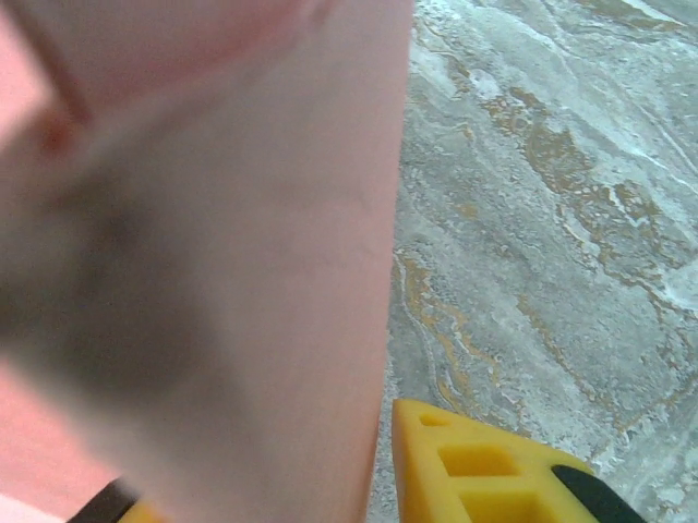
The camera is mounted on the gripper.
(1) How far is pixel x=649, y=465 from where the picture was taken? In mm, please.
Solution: Roughly 185 mm.
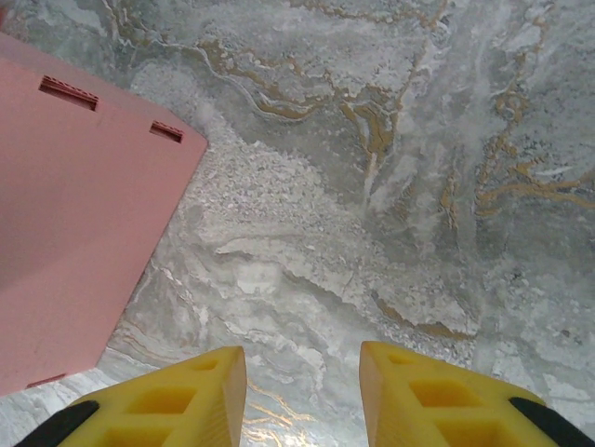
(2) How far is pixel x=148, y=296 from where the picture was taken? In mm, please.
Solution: Roughly 201 mm.
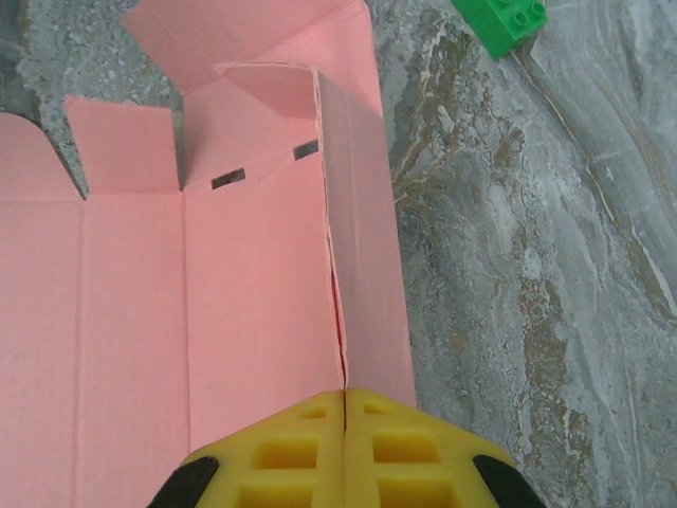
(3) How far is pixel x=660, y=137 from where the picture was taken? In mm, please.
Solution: Roughly 275 mm.
